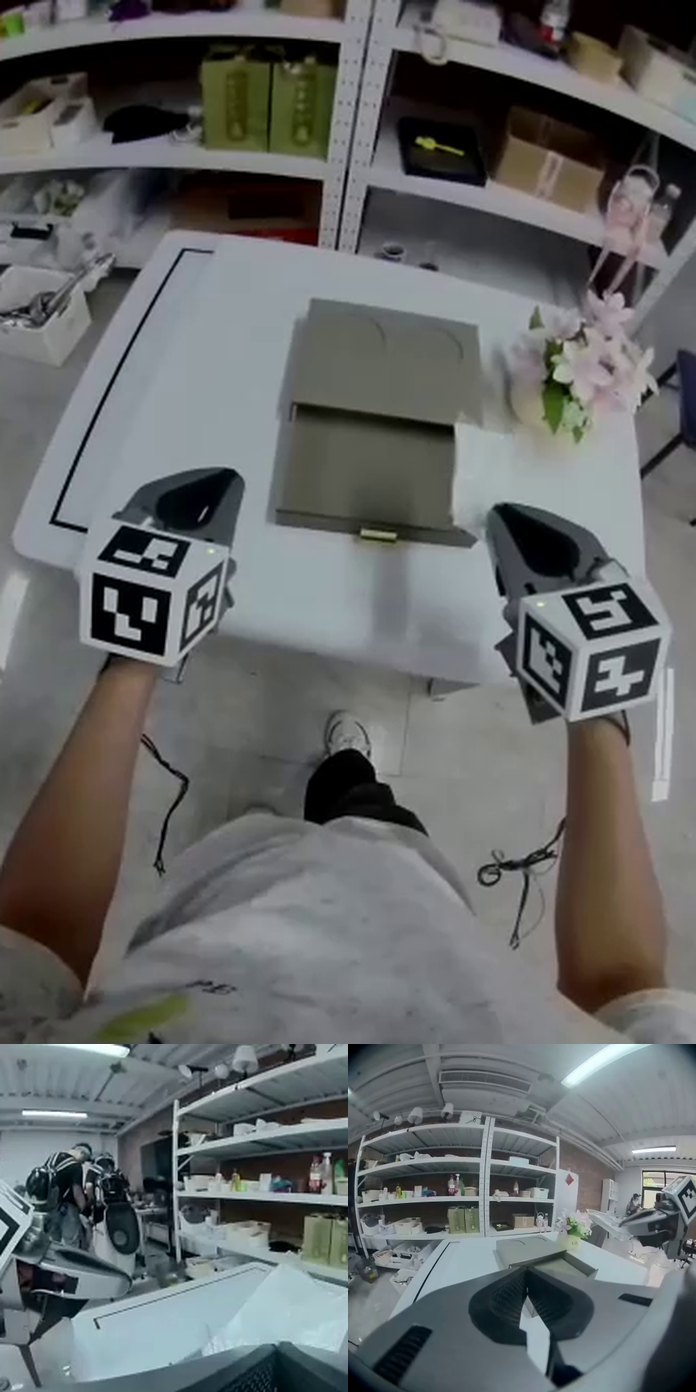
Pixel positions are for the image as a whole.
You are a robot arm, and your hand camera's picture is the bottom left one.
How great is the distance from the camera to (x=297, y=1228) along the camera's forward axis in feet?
6.147

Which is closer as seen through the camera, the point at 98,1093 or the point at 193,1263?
the point at 193,1263

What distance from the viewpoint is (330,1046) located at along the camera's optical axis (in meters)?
0.969

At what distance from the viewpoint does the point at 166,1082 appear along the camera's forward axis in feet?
12.425

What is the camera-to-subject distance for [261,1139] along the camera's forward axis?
1473 millimetres

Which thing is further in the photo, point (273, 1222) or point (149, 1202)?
point (149, 1202)

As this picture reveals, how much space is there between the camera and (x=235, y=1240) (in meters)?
1.800

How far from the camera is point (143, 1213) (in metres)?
3.664

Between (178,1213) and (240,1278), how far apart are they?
1.911 metres

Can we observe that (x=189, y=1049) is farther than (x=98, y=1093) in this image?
No

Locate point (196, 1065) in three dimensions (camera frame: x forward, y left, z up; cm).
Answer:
(320.3, -17.5, 227.2)

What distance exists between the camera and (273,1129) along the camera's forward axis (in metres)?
1.348

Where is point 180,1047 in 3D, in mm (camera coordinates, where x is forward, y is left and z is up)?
(2771, 94, 2214)

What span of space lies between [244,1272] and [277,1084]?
1.467 m

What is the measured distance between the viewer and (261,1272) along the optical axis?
690mm

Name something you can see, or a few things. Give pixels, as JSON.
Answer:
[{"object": "pale translucent sheet", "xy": [289, 1297]}]

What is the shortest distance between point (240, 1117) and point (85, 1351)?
2528 millimetres

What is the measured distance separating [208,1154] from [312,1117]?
3.632 feet
